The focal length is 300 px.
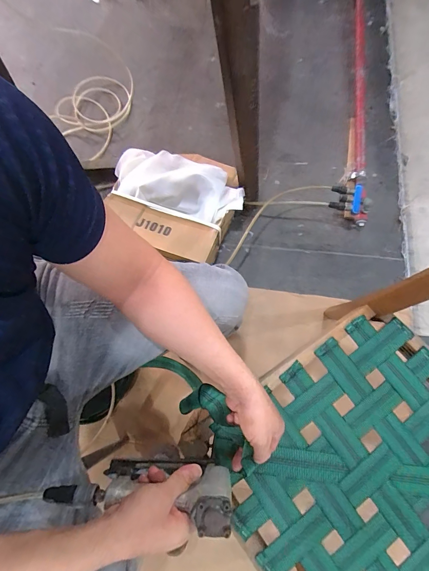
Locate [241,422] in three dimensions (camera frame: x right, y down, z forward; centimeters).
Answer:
(4.1, 20.3, 44.1)

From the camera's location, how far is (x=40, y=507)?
1.358 ft

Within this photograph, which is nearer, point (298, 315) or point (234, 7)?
point (234, 7)

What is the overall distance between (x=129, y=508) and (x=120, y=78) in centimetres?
147.0

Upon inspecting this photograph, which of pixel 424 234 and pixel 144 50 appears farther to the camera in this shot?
pixel 144 50

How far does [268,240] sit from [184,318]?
2.419 feet

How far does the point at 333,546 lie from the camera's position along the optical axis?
46.7 cm

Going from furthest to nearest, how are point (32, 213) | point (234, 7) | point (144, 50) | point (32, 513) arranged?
point (144, 50), point (234, 7), point (32, 513), point (32, 213)

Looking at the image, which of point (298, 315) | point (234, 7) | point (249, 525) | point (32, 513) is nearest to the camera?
point (32, 513)

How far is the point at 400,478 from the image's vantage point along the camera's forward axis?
484mm

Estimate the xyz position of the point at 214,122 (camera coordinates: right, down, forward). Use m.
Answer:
(0.001, -0.689, 1.254)

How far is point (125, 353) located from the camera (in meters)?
0.481

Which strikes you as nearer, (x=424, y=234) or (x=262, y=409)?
(x=262, y=409)

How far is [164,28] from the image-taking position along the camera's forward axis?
4.152 ft

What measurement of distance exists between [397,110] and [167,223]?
99.0 cm

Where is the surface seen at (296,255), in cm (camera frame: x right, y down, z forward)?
(29.1, -10.7, 105.8)

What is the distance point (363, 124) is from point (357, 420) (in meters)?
1.107

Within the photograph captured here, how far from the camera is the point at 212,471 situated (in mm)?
435

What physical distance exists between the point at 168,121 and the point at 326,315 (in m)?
1.001

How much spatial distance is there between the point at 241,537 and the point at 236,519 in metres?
0.026

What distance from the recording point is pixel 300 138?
1217 mm

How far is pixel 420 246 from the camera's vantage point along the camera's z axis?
41.04 inches

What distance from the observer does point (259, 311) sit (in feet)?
3.300
